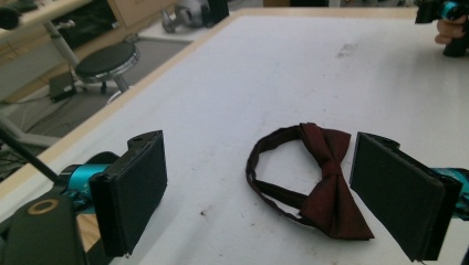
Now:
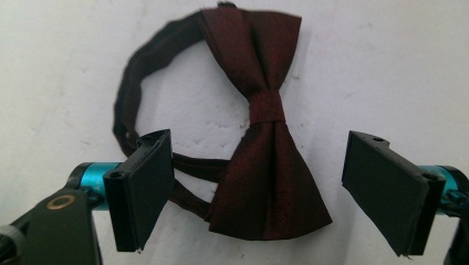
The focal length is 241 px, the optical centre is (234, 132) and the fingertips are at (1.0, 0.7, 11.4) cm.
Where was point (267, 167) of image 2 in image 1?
[333, 196]
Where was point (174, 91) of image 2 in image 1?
[277, 161]
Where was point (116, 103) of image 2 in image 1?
[249, 159]
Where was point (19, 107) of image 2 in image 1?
[187, 158]
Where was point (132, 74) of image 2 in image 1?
[258, 147]
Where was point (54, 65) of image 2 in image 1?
[210, 141]
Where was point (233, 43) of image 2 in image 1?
[316, 138]
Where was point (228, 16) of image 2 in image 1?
[313, 128]
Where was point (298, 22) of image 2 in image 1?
[349, 136]
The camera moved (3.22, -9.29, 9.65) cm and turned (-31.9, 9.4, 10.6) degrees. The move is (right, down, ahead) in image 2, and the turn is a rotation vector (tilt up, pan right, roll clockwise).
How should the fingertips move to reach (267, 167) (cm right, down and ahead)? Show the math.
Match in image 1: (333, 196)
Lens distortion: small
Corrected for the turn = (333, 196) rotated by (31.9, -9.4, -10.6) degrees = (288, 43)
Parallax in y = 43 − 167 = -124 px
Pixels from centre = 43 − 132 = -89 px
Depth = (focal length × move down − pixels from centre × move ahead) / parallax = (241 × (-9.29) − (-89) × 9.65) / (-124) = (-2238.89 − (-858.85)) / (-124) = -1380.04 / (-124) = 11.1 cm
Right of the camera = (x − centre x) × depth / focal length = (267 − 234) × 11.1 / 241 = 1.5 cm
Down from the camera = (y − centre y) × depth / focal length = (167 − 132) × 11.1 / 241 = 1.6 cm
From the fingertips = (right, down, depth) − fingertips = (1.5, 1.6, 11.1) − (1.0, 0.7, 11.4) = (0.5, 0.9, -0.3) cm
Between the fingers? yes
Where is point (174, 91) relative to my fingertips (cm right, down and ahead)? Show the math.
Match in image 1: (277, 161)
Lens distortion: small
Corrected for the turn = (277, 161) rotated by (31.9, -9.4, -10.6) degrees = (230, 15)
Parallax in y = 15 − 91 = -76 px
Pixels from centre = 15 − 132 = -117 px
Depth = (focal length × move down − pixels from centre × move ahead) / parallax = (241 × (-9.29) − (-117) × 9.65) / (-76) = (-2238.89 − (-1129.05)) / (-76) = -1109.84 / (-76) = 14.6 cm
Right of the camera = (x − centre x) × depth / focal length = (174 − 234) × 14.6 / 241 = -3.6 cm
Down from the camera = (y − centre y) × depth / focal length = (91 − 132) × 14.6 / 241 = -2.5 cm
From the fingertips = (right, down, depth) − fingertips = (-3.6, -2.5, 14.6) − (1.0, 0.7, 11.4) = (-4.6, -3.2, 3.2) cm
Between the fingers? no
